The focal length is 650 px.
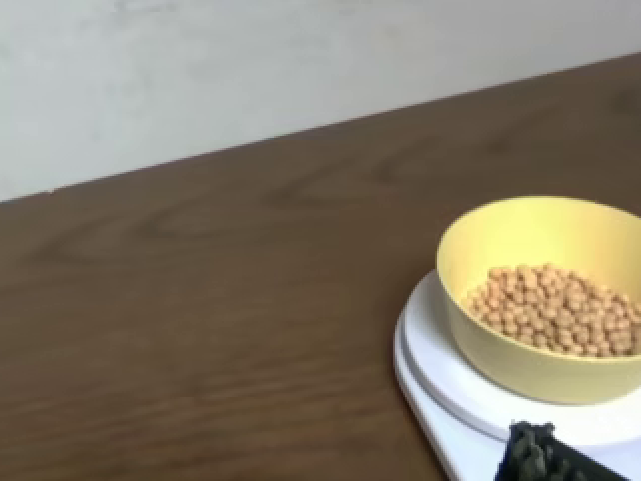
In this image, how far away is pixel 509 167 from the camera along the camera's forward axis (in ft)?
1.890

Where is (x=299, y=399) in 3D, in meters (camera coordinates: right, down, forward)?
(-0.014, 0.092, 0.379)

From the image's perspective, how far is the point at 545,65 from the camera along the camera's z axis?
2.345 ft

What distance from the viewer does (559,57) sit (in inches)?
28.16

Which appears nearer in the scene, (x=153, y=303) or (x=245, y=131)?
(x=153, y=303)

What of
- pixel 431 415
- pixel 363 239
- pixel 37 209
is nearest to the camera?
pixel 431 415

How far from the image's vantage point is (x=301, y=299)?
17.65 inches

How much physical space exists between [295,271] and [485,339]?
187mm

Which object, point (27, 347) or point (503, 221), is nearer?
point (503, 221)

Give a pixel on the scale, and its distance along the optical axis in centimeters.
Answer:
(471,395), 33.7 centimeters

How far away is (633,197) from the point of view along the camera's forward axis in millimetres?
534

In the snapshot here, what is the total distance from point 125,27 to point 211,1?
76 millimetres

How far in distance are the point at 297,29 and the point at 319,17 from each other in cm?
2.2

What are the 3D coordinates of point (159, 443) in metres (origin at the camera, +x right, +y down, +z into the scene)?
(-0.091, 0.114, 0.354)

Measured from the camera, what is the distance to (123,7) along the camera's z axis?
0.515 metres

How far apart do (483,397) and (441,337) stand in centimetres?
4.1

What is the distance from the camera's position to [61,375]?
0.394m

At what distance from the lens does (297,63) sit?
60.3 cm

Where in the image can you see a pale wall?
[71,25]
